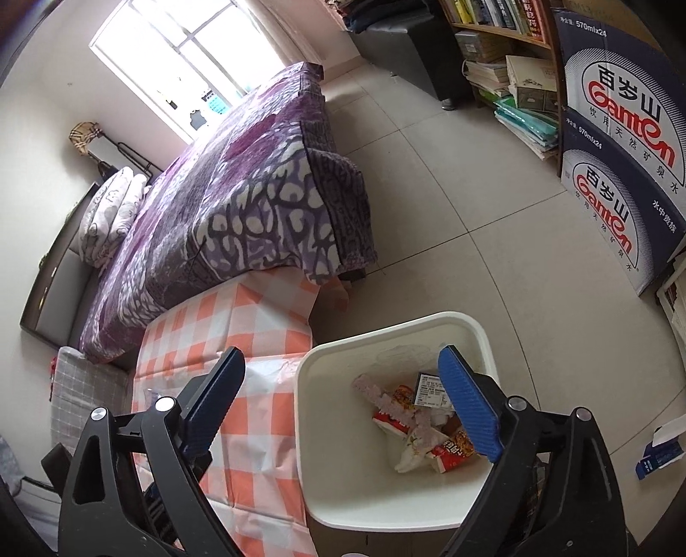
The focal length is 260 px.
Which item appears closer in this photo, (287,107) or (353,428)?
(353,428)

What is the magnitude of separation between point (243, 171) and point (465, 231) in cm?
52.6

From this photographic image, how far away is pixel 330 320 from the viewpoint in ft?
2.17

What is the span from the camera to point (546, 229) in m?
0.47

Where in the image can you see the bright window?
(184,65)

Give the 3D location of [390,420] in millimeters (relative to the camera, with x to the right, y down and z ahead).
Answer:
(83, 245, 409)

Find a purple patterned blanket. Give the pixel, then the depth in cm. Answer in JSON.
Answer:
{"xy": [256, 205], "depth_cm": 43.4}

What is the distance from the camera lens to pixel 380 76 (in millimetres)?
1366

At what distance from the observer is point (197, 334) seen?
0.45 m

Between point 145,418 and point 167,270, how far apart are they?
59.9cm

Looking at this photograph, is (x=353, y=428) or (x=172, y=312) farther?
(x=172, y=312)

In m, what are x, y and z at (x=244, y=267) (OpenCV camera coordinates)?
(-0.197, -0.025, 0.501)

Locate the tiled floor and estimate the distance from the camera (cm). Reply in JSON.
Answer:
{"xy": [472, 239], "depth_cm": 57.0}

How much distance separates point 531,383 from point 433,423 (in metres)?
0.20

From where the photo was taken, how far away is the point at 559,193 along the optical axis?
48.7 cm

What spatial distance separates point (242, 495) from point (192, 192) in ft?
2.37

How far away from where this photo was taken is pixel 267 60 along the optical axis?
1.63m

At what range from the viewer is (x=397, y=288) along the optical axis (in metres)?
0.61

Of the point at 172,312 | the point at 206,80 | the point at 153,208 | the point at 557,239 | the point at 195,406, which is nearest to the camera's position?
the point at 195,406

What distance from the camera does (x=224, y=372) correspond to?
9.4 centimetres
